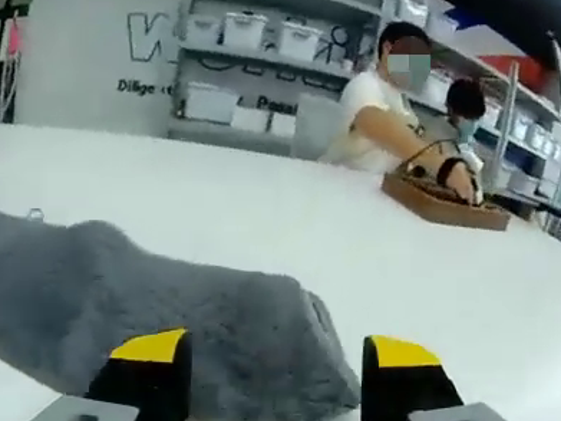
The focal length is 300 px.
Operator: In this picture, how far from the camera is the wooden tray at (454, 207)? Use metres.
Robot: 0.65 m
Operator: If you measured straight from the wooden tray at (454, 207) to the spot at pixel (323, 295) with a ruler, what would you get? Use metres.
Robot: 0.51 m
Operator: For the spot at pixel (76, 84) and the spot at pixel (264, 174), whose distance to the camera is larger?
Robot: the spot at pixel (76, 84)
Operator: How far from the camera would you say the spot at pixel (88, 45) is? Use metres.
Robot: 2.05 m
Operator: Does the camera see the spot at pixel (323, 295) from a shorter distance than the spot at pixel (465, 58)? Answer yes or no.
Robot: yes
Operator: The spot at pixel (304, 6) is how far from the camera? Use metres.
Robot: 2.10 m
